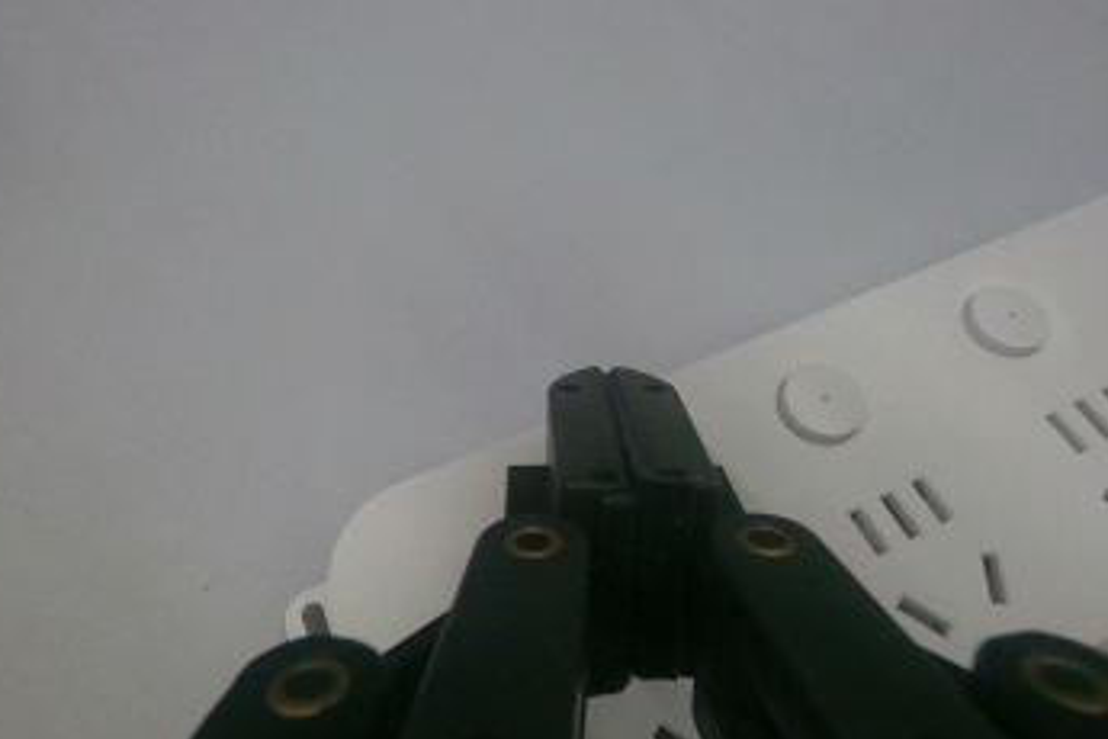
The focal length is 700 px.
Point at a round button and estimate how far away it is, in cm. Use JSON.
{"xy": [820, 400], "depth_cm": 11.5}
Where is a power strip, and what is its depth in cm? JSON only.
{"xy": [968, 422], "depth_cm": 11.4}
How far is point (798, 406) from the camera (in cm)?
11.5
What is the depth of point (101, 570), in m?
0.14
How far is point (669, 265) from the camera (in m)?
0.17
